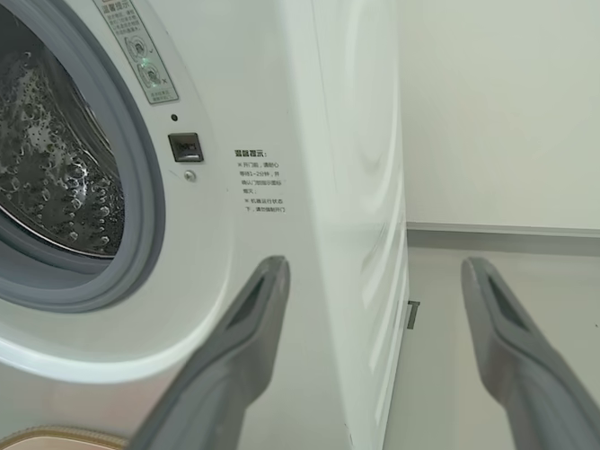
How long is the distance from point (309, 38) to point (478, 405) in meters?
0.57

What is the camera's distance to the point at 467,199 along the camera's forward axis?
90.5 cm

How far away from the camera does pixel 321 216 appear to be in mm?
316

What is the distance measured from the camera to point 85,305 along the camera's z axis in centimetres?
44.4

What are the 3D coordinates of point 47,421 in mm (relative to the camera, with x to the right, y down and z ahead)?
(-307, 239, 548)

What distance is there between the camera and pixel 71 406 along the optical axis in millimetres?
514

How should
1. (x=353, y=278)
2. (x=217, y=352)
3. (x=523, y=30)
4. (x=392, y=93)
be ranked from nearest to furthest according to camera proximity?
(x=217, y=352)
(x=353, y=278)
(x=392, y=93)
(x=523, y=30)

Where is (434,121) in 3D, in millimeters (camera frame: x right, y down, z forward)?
(259, -204, 854)

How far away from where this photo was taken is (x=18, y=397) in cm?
53.9

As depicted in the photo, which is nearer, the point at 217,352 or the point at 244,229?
the point at 217,352

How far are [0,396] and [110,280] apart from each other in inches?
11.03

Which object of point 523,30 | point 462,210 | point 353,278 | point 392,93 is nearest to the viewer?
point 353,278

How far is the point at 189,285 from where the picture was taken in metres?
0.39

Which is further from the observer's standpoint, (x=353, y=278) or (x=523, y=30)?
(x=523, y=30)

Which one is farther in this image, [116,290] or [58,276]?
[58,276]

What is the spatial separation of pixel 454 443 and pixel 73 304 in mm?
505

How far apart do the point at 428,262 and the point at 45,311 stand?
75.3cm

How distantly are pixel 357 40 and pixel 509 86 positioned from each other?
49.8cm

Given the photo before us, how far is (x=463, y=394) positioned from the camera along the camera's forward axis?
644 mm

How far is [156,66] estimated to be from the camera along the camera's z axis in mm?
312

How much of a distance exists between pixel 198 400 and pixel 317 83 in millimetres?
269

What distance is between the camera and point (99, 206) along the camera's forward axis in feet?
2.50

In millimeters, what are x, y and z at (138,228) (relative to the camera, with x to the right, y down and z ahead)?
(-130, 3, 375)
